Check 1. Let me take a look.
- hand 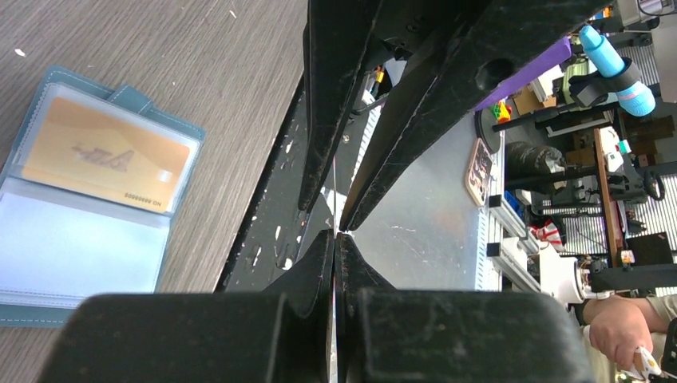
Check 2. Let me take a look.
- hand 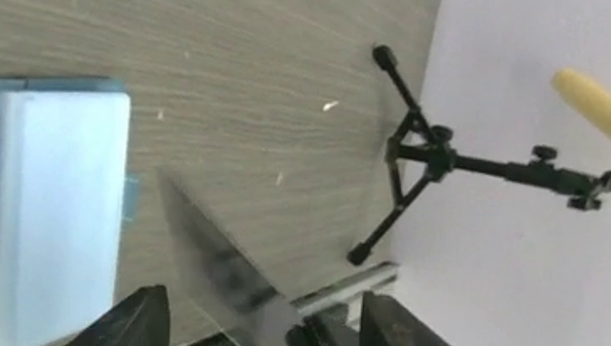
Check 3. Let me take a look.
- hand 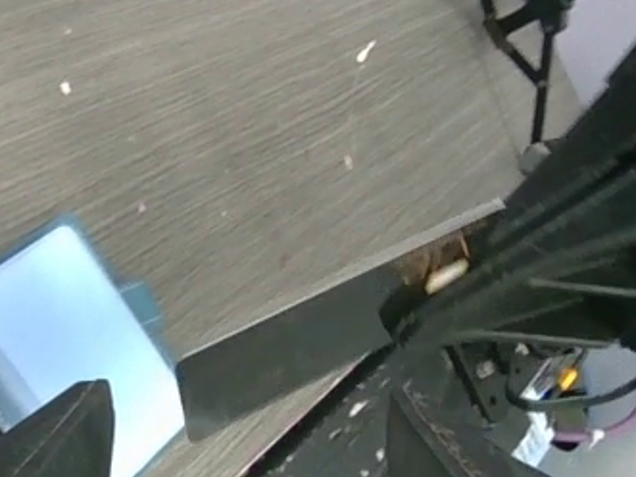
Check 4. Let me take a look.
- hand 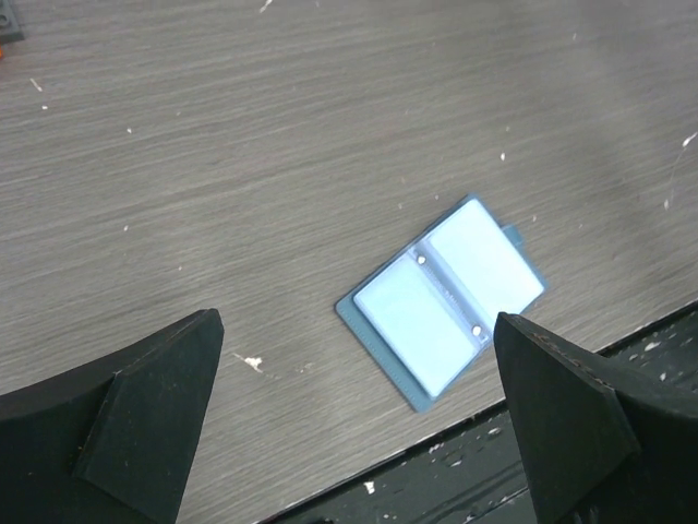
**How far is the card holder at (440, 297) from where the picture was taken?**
36.4 cm

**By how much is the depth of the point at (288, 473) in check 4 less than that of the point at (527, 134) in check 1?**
393.6 cm

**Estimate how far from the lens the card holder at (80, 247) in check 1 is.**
21.7 cm

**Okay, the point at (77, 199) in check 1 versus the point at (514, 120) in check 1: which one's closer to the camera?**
The point at (77, 199) in check 1

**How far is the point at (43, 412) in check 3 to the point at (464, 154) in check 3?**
50.7 cm

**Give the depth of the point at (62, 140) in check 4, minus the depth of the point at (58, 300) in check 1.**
12.4 cm

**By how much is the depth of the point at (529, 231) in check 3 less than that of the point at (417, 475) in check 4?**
12.2 cm

